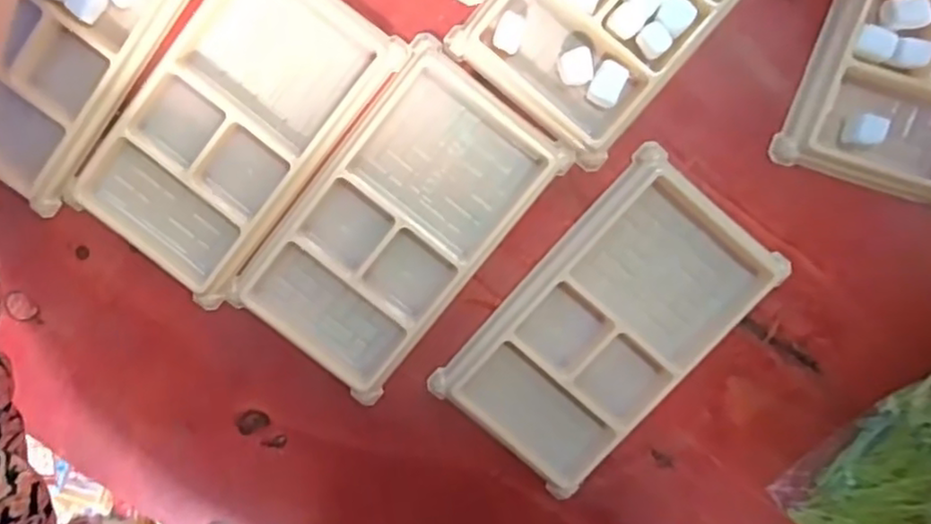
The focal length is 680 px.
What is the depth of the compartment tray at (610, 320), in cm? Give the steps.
Edges: (718, 206), (501, 442)
Real span ≈ 13.4 cm
Apparent span = √((718 − 501)² + (442 − 206)²) = 321 px
Distance from the camera = focal length × real span / apparent span = 680 × 13.4 / 321 = 28.4 cm
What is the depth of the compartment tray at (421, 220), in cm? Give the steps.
Edges: (496, 96), (295, 345)
Real span ≈ 13.3 cm
Apparent span = √((496 − 295)² + (345 − 96)²) = 320 px
Distance from the camera = focal length × real span / apparent span = 680 × 13.3 / 320 = 28.3 cm
